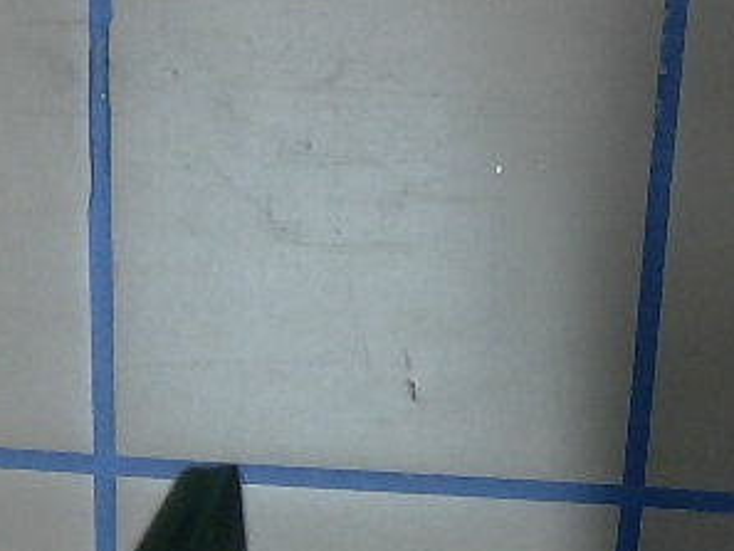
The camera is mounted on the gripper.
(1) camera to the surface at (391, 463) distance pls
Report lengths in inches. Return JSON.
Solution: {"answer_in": 20.9}
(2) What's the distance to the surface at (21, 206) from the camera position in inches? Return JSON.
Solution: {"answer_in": 20.4}
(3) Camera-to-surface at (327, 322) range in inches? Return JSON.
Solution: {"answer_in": 20.3}
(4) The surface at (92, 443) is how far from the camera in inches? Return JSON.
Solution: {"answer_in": 21.5}
